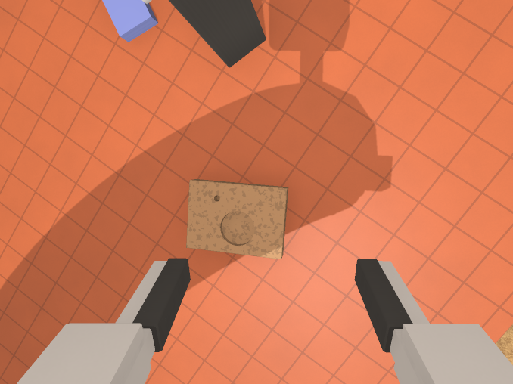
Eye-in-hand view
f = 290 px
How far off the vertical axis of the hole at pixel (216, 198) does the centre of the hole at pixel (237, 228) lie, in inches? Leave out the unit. 1.0
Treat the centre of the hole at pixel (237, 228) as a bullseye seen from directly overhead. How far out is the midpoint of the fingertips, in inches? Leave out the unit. 1.5
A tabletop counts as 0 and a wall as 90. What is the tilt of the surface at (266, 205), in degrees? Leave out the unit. 0
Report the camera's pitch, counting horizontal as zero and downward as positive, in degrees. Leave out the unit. 77
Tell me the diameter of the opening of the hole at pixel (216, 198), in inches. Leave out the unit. 0.2
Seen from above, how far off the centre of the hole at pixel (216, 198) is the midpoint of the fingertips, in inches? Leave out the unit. 2.2
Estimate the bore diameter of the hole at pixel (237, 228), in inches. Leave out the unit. 1.0
